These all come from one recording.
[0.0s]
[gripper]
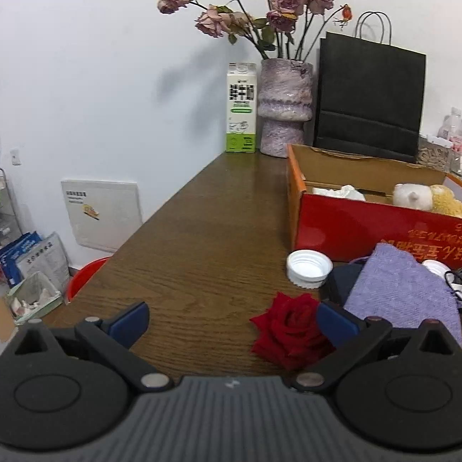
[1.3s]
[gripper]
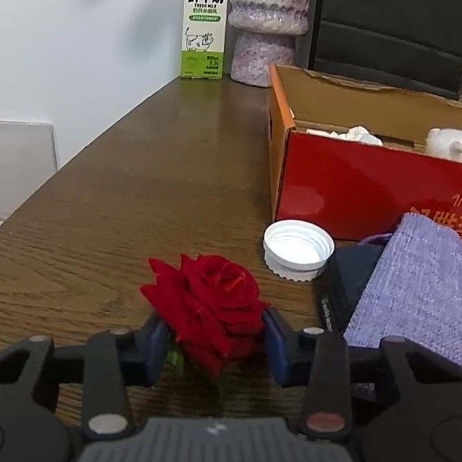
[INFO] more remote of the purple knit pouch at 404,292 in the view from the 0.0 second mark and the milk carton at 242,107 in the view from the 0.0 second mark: The milk carton.
